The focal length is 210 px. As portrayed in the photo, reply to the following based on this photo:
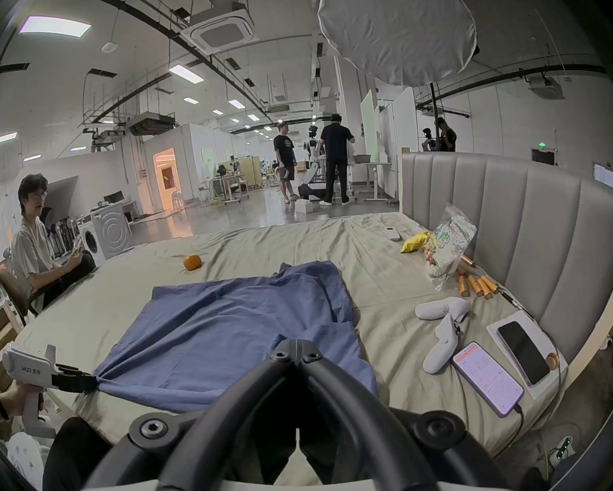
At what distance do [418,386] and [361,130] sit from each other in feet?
20.544

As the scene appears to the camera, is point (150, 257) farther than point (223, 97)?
No

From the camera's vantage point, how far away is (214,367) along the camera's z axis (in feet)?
1.094

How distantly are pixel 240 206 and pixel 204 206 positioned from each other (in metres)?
1.757

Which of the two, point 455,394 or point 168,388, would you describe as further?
point 168,388

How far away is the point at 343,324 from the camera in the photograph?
399mm

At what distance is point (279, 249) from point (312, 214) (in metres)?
2.523

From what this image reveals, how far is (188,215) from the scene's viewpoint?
16.023 ft

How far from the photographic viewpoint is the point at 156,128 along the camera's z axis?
5.269 metres

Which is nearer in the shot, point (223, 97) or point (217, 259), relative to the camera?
point (217, 259)

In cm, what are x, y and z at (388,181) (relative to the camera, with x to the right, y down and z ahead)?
(162.1, -127.2, 382.7)

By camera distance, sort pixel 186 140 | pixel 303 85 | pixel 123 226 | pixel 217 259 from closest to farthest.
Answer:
pixel 217 259 → pixel 123 226 → pixel 186 140 → pixel 303 85

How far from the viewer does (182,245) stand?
3.439 ft

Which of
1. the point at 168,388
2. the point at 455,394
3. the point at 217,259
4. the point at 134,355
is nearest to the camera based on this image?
the point at 455,394

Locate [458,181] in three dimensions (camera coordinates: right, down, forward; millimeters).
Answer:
(539, -232, 594)

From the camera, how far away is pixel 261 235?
1.040 m

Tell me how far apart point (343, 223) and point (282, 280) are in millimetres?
605

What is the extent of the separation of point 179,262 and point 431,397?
99.8 cm

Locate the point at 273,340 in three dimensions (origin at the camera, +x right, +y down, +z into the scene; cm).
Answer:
(-6.7, 19.5, 39.7)

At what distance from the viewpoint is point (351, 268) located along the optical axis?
64.1 centimetres

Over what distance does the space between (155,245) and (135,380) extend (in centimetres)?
109.9

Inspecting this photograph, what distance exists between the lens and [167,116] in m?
5.356

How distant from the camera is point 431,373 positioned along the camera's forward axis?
0.275 meters
